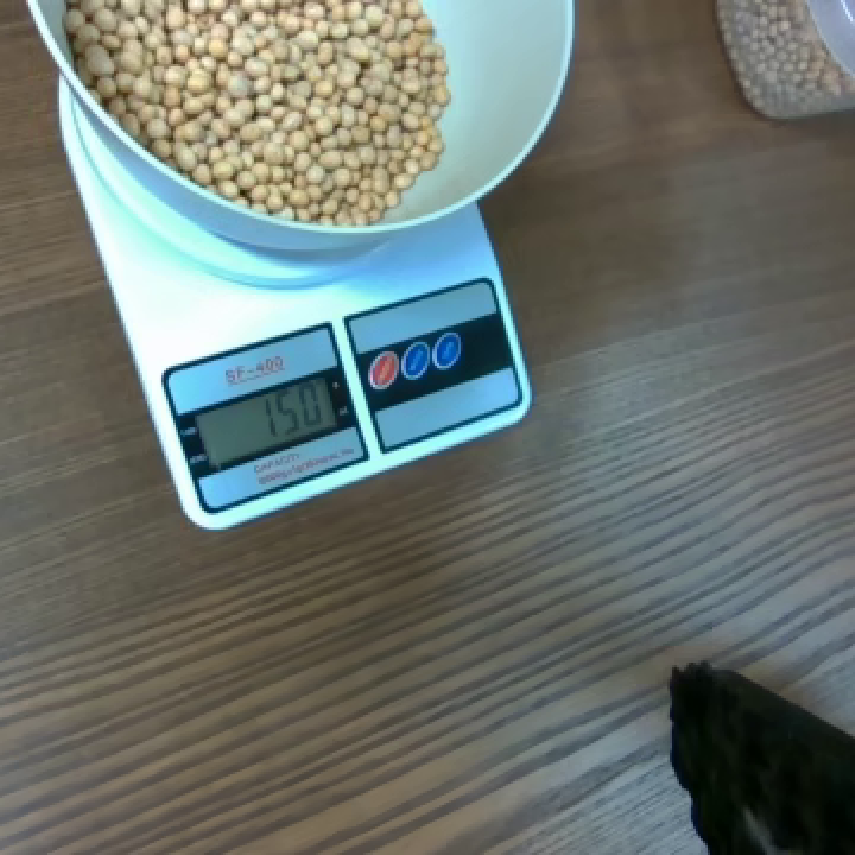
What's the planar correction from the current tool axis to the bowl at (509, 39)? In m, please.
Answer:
0.060 m right, 0.077 m up
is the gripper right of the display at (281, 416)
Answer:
yes
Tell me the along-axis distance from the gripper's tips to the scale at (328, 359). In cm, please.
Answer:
20.8 cm
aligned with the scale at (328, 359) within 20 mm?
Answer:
no
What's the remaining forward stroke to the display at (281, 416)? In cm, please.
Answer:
19.3 cm
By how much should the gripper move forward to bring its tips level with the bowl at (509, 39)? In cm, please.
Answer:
22.9 cm
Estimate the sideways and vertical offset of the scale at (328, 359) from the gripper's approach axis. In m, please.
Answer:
0.003 m left, 0.035 m down
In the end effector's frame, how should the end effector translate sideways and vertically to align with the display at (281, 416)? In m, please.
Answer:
0.020 m left, 0.052 m down
